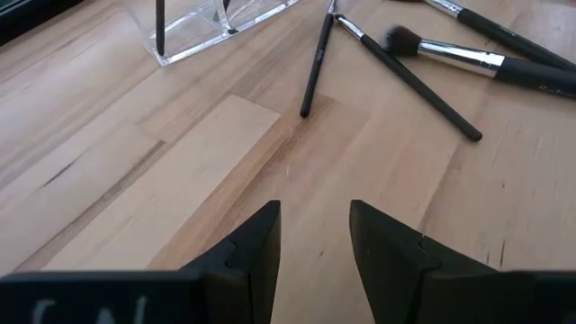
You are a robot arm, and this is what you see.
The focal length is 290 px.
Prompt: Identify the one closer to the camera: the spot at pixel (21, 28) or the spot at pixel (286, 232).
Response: The spot at pixel (286, 232)

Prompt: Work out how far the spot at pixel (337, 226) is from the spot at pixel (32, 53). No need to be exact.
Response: 0.30 meters

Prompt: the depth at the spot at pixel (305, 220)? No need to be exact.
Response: 0.13 meters

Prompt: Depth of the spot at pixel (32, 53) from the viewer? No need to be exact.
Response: 0.25 meters

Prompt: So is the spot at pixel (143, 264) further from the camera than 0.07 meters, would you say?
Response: Yep

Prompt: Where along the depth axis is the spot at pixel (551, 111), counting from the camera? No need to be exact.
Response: 0.15 meters

